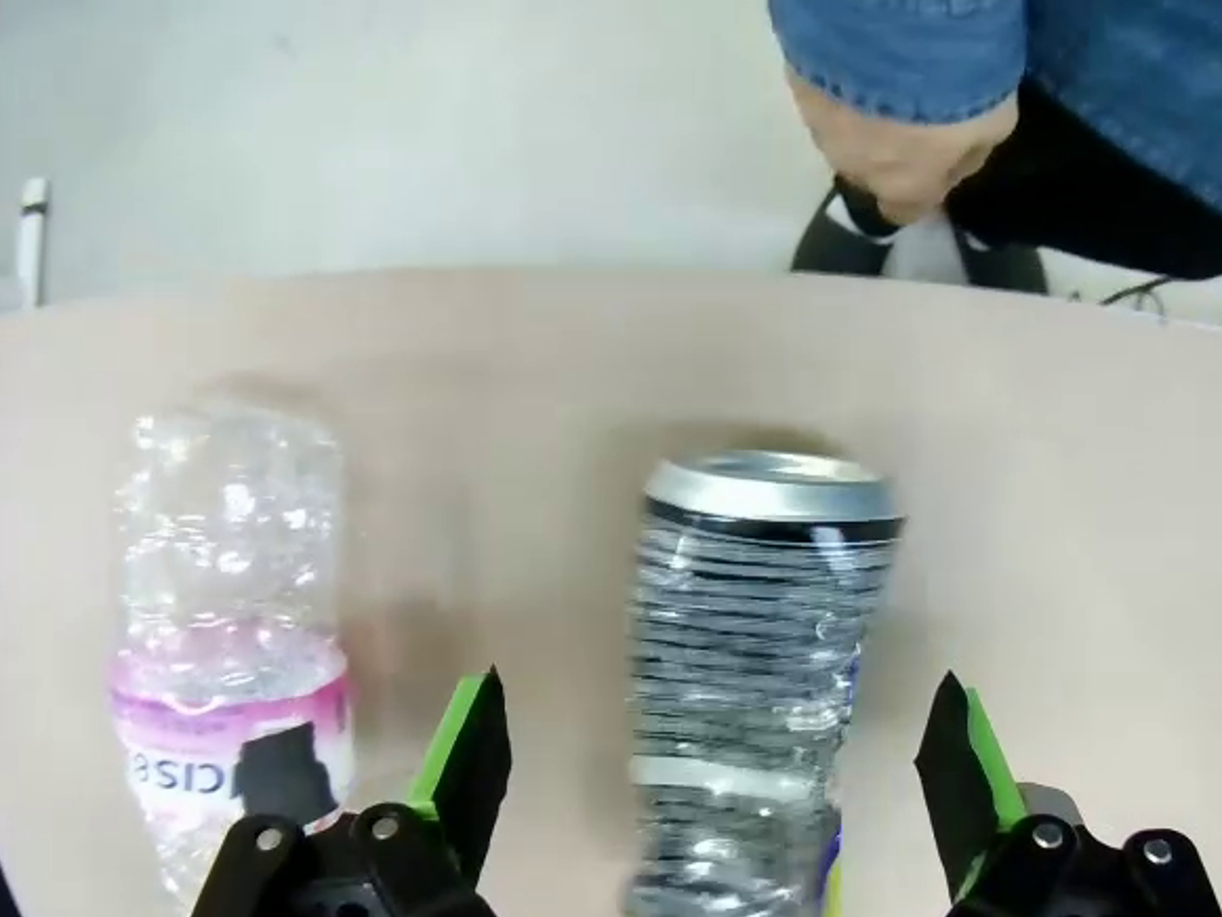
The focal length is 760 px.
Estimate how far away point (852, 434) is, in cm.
16.9
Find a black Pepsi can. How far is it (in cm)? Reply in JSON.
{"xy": [751, 695], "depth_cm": 13.0}
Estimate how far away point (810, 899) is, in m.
0.137
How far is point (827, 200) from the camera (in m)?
0.966
